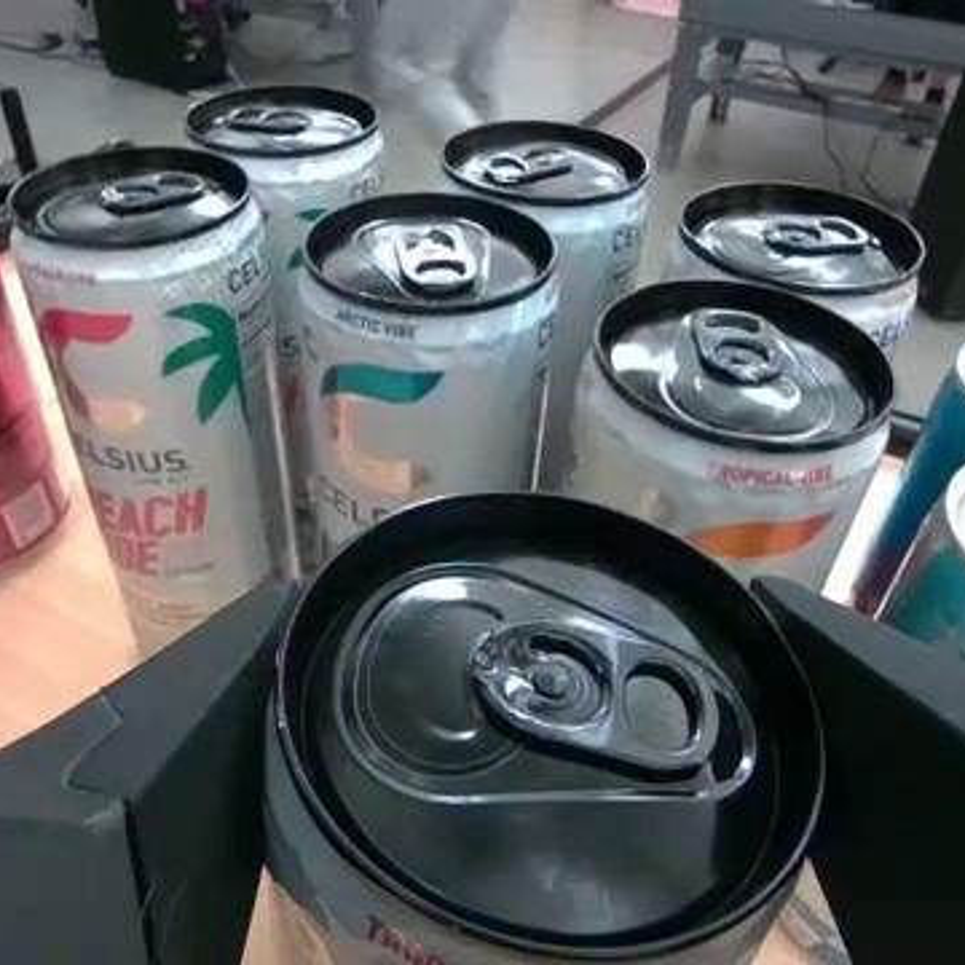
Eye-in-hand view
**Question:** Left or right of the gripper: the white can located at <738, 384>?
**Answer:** Right

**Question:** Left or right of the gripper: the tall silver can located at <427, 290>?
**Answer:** Left

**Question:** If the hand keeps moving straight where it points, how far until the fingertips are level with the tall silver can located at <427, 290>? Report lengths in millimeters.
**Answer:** 81 mm

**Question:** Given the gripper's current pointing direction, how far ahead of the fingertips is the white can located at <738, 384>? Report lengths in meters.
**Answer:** 0.054 m

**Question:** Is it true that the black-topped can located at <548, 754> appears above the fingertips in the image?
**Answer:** No

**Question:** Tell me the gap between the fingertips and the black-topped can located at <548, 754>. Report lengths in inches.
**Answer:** 1.1 in

